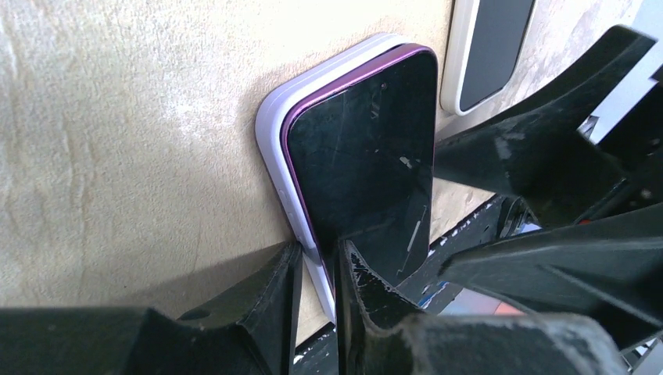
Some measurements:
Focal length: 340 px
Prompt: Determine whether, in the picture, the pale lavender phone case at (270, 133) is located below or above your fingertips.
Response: above

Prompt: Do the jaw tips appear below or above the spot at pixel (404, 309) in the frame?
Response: above

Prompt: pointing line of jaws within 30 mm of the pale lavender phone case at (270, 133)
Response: no

